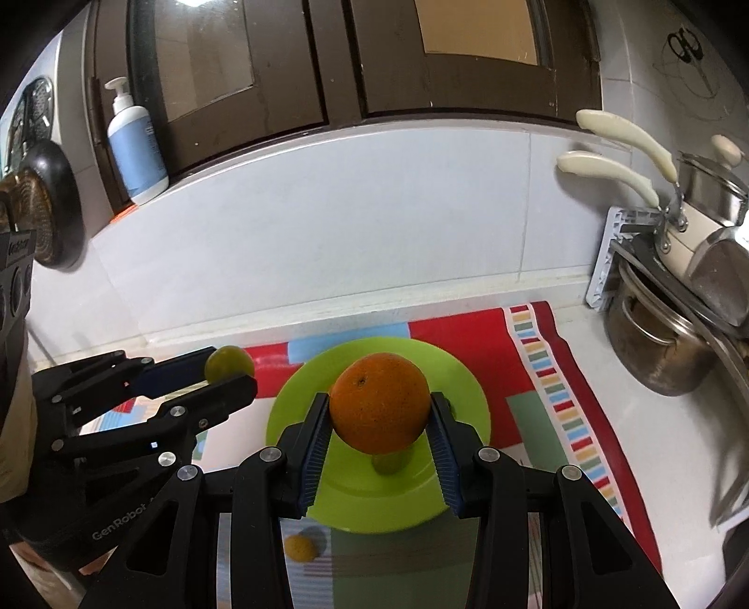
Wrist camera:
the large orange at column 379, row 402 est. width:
3.9 centimetres
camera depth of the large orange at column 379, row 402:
9.9 centimetres
